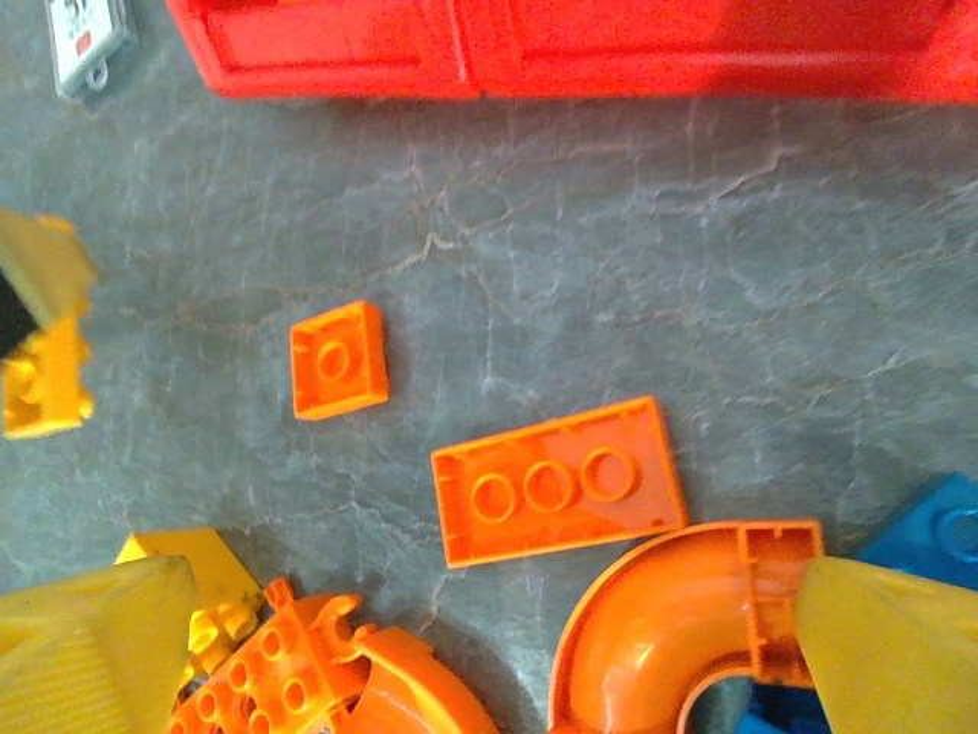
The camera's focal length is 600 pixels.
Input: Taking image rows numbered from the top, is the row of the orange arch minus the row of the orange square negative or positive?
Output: positive
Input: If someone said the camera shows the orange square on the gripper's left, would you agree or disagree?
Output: agree
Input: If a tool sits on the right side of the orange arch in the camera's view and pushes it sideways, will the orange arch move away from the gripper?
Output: no
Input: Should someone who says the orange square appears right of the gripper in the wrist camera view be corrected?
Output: yes
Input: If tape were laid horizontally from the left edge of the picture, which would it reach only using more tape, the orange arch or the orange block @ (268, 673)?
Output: the orange arch
